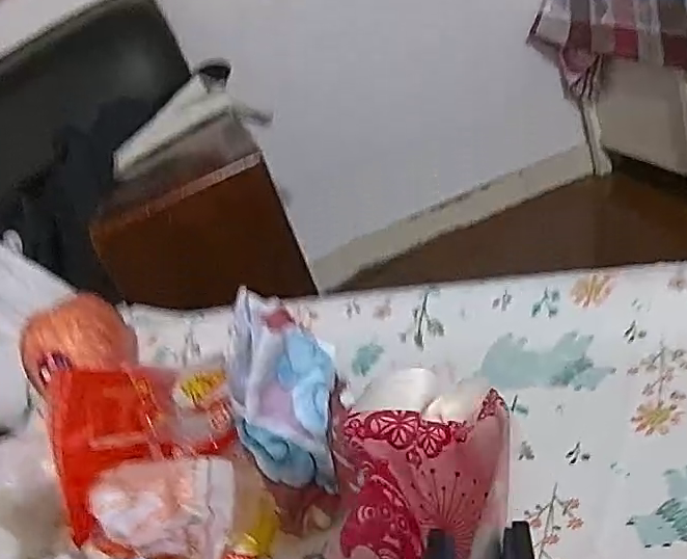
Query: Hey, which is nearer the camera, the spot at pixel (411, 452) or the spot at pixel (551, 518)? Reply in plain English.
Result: The nearer to the camera, of the spot at pixel (411, 452) and the spot at pixel (551, 518), is the spot at pixel (411, 452).
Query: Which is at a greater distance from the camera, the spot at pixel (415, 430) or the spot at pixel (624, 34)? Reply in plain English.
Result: Of the spot at pixel (415, 430) and the spot at pixel (624, 34), the one sitting further away is the spot at pixel (624, 34).
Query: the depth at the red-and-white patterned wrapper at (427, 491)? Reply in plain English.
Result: Measured from the camera, the red-and-white patterned wrapper at (427, 491) is 131 millimetres away.
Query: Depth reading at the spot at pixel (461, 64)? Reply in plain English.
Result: The camera sees the spot at pixel (461, 64) at a depth of 1387 millimetres.
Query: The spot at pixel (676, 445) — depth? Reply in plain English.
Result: In camera coordinates, the spot at pixel (676, 445) has a depth of 216 millimetres.
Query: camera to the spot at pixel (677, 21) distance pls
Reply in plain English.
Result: The distance between the lens and the spot at pixel (677, 21) is 1022 millimetres.
